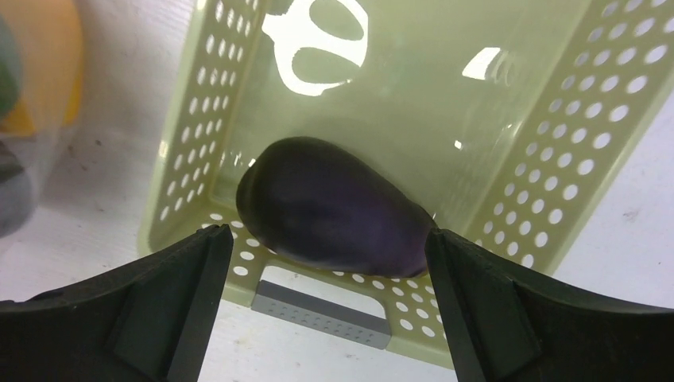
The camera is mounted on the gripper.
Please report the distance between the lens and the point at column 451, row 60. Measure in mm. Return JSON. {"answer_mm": 226}
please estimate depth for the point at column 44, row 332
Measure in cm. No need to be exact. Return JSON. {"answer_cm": 5}
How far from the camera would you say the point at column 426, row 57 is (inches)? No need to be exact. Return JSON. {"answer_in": 9}
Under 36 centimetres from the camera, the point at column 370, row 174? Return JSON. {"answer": true}
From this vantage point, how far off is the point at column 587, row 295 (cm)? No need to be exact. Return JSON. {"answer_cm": 7}
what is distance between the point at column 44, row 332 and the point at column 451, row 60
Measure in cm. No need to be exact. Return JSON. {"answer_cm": 24}
